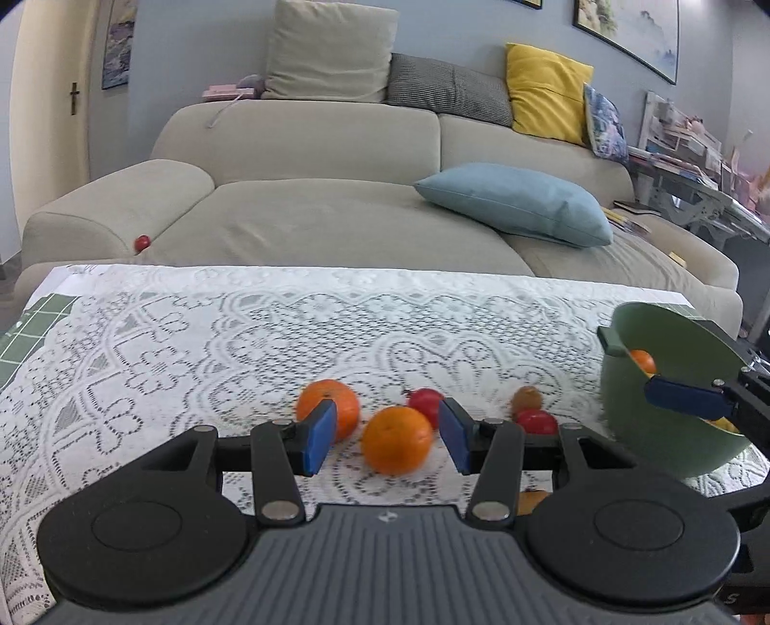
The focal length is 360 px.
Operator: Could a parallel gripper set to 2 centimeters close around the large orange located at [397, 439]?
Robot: No.
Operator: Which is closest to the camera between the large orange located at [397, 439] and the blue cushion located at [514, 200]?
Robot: The large orange.
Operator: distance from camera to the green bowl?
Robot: Approx. 18.5 centimeters.
